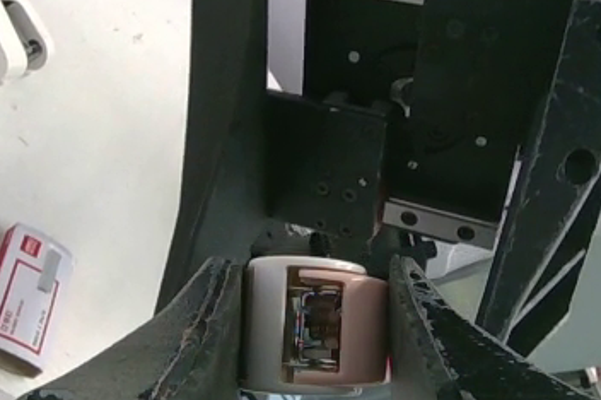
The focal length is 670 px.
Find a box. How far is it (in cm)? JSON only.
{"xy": [12, 332], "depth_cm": 31.2}
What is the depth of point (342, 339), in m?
0.132
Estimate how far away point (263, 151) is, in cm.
21.4
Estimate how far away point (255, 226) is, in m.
0.221
